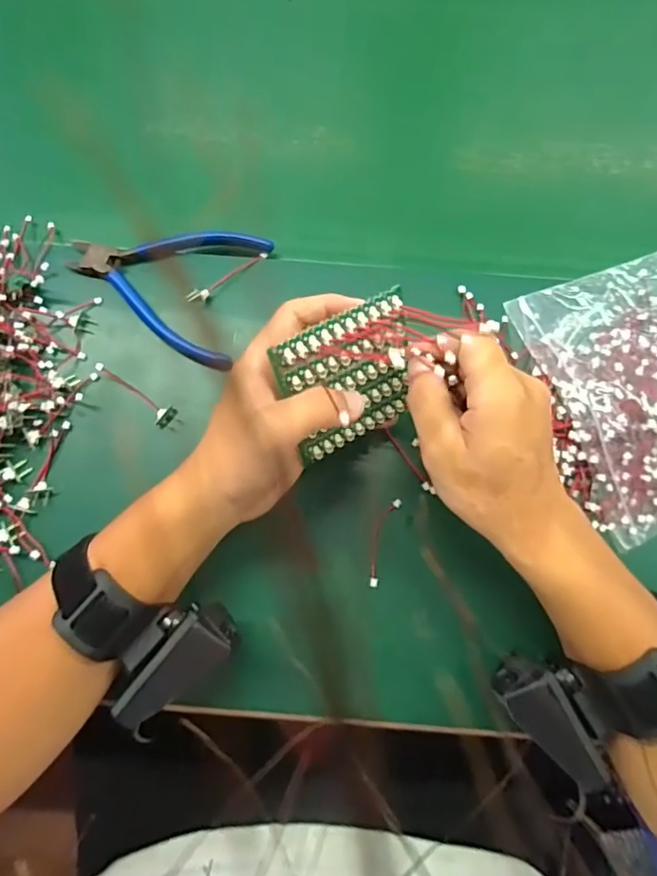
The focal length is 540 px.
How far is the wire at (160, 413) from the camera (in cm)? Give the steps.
Endpoints: (95, 368), (177, 417)
Actual size ≈ 6.5 cm
Apparent size = √((177 - 95)² + (417 - 368)²) = 96 px
Distance = focal length × actual size / apparent size = 540 × 6.5 / 96 = 36.6 cm
